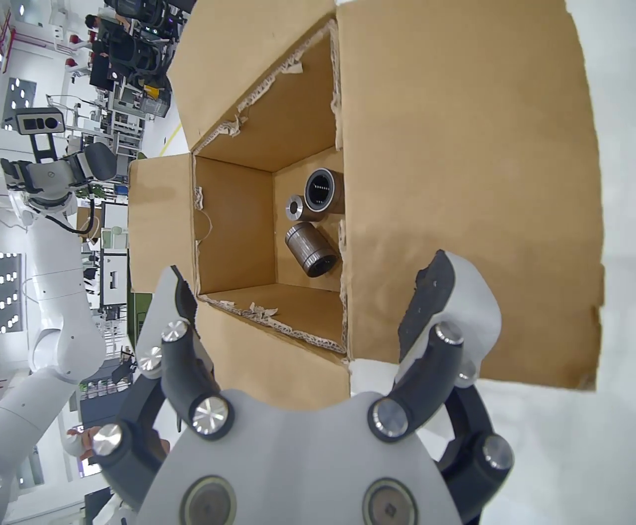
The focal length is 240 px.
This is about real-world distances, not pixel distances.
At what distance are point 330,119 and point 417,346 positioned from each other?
0.274 metres

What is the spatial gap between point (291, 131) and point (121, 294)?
1.730 metres

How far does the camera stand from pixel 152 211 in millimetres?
381

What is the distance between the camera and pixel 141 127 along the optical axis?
4.146 meters

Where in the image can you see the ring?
(295, 208)

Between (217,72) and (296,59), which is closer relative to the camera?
(296,59)

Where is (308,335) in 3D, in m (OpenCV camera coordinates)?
(0.000, 0.064, 0.184)

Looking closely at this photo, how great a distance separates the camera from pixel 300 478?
48 mm

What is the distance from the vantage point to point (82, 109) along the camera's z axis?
3934 millimetres

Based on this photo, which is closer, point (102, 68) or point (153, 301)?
point (153, 301)

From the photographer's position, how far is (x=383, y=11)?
0.415ft

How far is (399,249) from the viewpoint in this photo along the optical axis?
5.30 inches

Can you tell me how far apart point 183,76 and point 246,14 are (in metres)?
0.165

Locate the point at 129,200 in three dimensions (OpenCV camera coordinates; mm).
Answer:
(-298, -87, 387)

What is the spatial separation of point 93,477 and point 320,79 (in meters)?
6.953

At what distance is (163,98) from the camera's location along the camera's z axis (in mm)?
3311

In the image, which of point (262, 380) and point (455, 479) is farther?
point (262, 380)

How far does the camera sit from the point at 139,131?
4175mm
